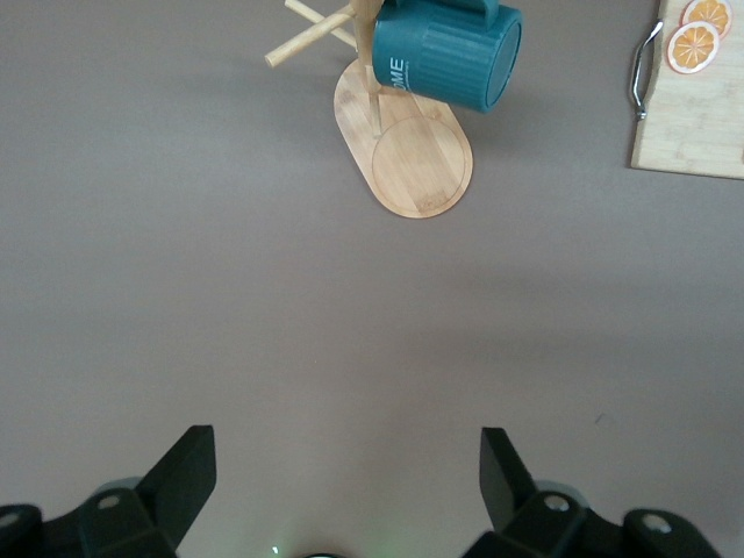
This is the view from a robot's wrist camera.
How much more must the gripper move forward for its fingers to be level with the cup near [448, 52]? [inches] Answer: approximately 7.4in
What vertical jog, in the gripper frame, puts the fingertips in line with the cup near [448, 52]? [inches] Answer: 8.6in up
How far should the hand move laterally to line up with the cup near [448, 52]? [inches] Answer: 2.5in right
